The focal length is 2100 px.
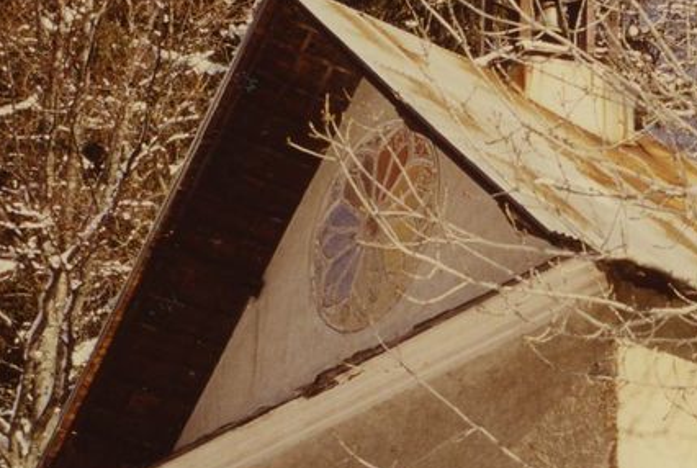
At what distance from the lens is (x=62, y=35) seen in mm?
18754

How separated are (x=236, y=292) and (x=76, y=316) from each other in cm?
220

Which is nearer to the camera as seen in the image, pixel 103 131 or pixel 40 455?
pixel 40 455

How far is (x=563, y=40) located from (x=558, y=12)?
29.7 ft

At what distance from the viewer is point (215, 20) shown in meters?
21.2

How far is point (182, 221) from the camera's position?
50.8ft

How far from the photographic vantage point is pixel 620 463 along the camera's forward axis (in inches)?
488

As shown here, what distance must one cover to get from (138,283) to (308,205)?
1.38 meters

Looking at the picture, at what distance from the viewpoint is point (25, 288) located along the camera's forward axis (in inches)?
758

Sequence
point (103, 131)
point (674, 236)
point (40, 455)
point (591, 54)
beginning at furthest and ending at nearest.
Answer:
1. point (103, 131)
2. point (40, 455)
3. point (674, 236)
4. point (591, 54)

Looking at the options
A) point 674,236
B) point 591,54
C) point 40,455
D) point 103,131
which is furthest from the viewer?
point 103,131

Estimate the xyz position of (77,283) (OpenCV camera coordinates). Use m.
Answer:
(-2.25, 0.42, 17.56)

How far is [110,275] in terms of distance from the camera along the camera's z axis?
19742 millimetres

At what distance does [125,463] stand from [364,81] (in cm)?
360

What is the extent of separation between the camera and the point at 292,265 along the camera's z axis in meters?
15.6

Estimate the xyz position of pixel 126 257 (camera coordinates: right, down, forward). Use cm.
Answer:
(-207, 23, 1981)

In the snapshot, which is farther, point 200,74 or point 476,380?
point 200,74

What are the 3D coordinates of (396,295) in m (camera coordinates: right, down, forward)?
(0.33, 0.42, 14.32)

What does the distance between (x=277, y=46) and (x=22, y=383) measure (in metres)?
3.54

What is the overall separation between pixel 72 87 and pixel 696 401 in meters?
7.97

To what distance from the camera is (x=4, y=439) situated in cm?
1675

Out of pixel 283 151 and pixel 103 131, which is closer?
pixel 283 151

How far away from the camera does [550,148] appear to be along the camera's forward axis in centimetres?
1412
